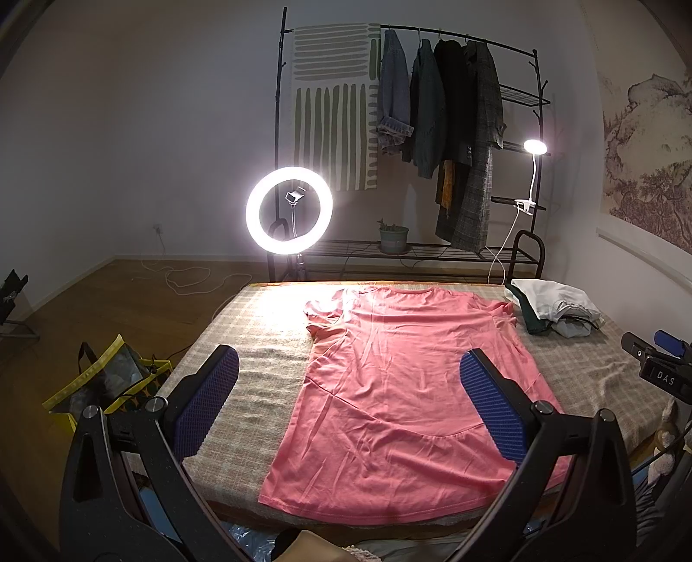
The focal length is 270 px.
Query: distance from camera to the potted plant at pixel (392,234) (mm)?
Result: 1284 millimetres
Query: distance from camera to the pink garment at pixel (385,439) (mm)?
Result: 315 millimetres
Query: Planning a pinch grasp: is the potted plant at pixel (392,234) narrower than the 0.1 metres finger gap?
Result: no
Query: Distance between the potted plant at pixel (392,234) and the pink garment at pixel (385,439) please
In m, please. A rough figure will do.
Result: 1.07 metres
